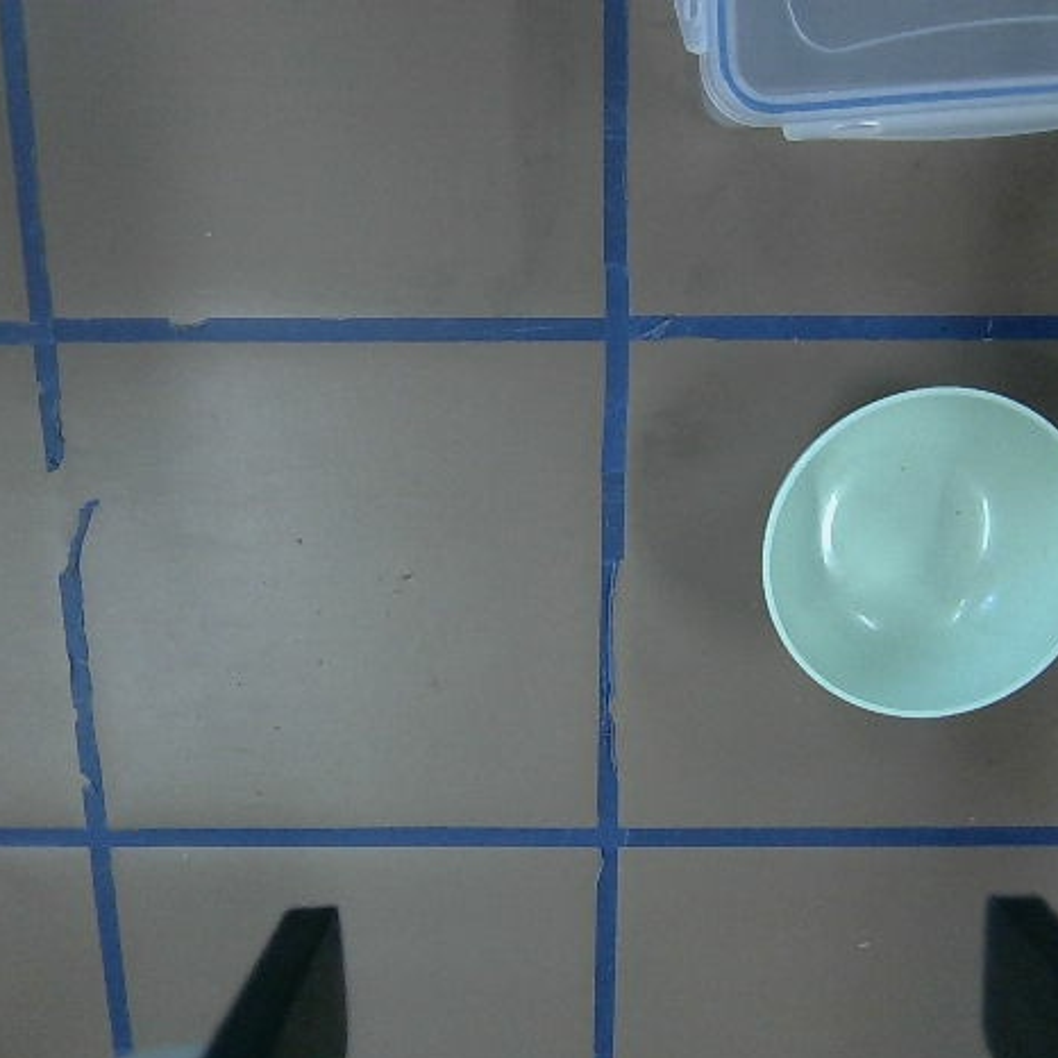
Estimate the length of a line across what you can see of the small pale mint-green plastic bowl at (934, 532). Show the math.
Actual span ≈ 13.3 cm
Opposite edges: (933, 389), (933, 716)
Span in pixels = 716 − 389 = 327 px
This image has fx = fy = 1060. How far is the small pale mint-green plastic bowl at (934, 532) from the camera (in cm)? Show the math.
Depth = focal length × actual span / span in pixels = 1060 × 13.3 / 327 = 43.1 cm
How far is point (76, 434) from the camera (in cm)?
45.9
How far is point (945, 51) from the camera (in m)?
0.354
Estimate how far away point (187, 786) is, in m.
0.499
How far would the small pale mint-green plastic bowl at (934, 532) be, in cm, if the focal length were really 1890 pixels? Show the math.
Depth = focal length × actual span / span in pixels = 1890 × 13.3 / 327 = 76.9 cm
